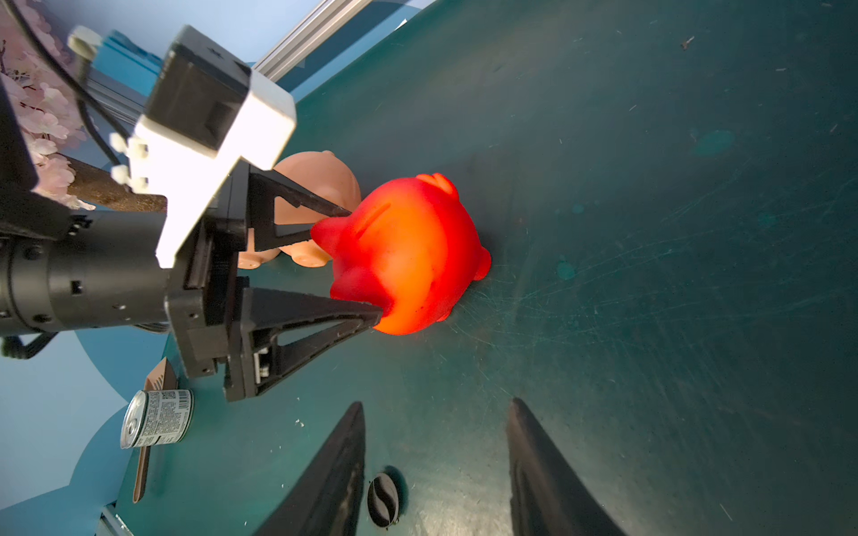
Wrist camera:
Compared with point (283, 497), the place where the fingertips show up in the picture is higher.
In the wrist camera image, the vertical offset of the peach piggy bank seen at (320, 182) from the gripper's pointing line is 0.009 m up.
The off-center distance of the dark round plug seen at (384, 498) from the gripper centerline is 0.038 m to the left.
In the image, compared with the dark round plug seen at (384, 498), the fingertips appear higher.
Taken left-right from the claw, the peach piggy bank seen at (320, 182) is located 0.115 m to the left.
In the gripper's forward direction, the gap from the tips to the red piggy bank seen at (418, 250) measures 0.115 m.
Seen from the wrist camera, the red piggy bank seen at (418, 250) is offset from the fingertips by 0.008 m to the left.
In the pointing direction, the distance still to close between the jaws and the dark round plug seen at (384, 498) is 0.075 m.
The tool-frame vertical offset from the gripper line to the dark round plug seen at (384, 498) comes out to 0.193 m down.
